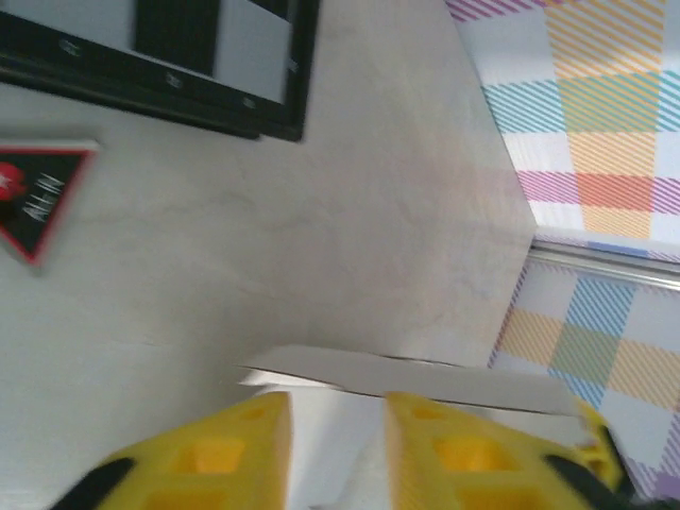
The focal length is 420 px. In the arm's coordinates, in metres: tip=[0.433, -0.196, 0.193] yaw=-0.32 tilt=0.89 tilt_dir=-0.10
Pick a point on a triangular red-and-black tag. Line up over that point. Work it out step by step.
Triangular red-and-black tag: pixel (43, 197)
Going straight down, the gripper lands at: (60, 268)
Offset right in the image ≈ -0.003 m
Offset up in the image ≈ 0.035 m
Image right, in the arm's axes = (cos(yaw), sin(yaw)) = (cos(-0.32), sin(-0.32)) = (0.949, -0.315)
Image up, in the arm's axes = (-sin(yaw), cos(yaw)) = (0.315, 0.949)
Move = offset right × image right + offset up × image up = -0.003 × (0.949, -0.315) + 0.035 × (0.315, 0.949) = (0.008, 0.034) m
Target = tip + move = (0.433, -0.196) + (0.008, 0.034) = (0.441, -0.162) m
Distance to move = √(0.008² + 0.034²) = 0.035 m
Lined up to begin with (within 0.02 m)? 0.035 ≥ 0.02, so no
